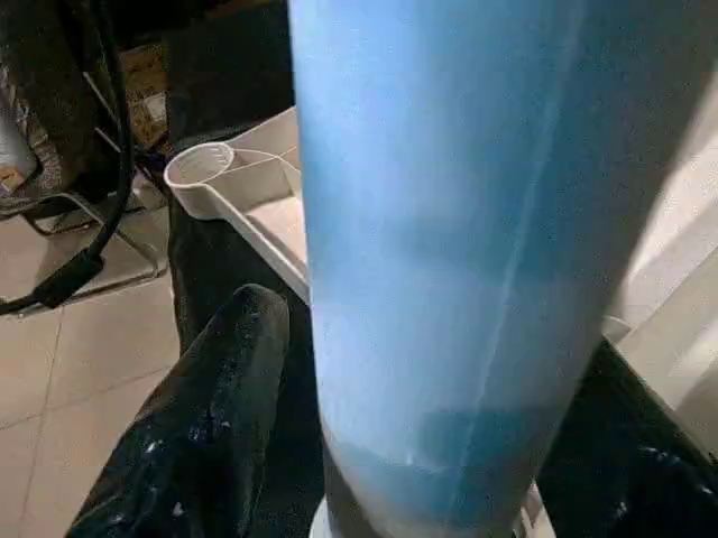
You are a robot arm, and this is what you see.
<question>Quick one: depth of the surface at x=164, y=448?
A: 57mm B: 21mm C: 35mm D: 94mm</question>
<answer>A</answer>
<question>In three-dimensional space, how far apart are the surface at x=588, y=421 and the surface at x=421, y=507?
A: 30mm B: 62mm C: 43mm</question>
<answer>A</answer>
<question>If I'm looking through this camera, how far away is the surface at x=588, y=421?
A: 41mm B: 111mm C: 67mm</question>
<answer>C</answer>
<question>How far is the surface at x=113, y=519 from where the picture was taken?
A: 53mm B: 112mm C: 25mm D: 12mm</question>
<answer>A</answer>
<question>Depth of the surface at x=696, y=507 from the viewer?
A: 20mm B: 56mm C: 28mm D: 40mm</question>
<answer>B</answer>
